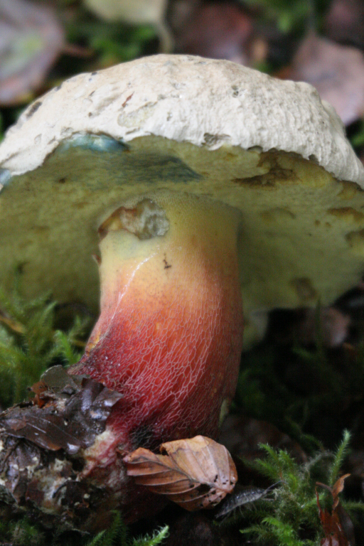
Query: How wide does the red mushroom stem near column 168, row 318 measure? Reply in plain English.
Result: Maybe 53 mm.
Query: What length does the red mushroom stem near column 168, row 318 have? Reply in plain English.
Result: Roughly 97 mm.
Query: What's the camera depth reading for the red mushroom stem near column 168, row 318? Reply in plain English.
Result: 235 mm, roughly.
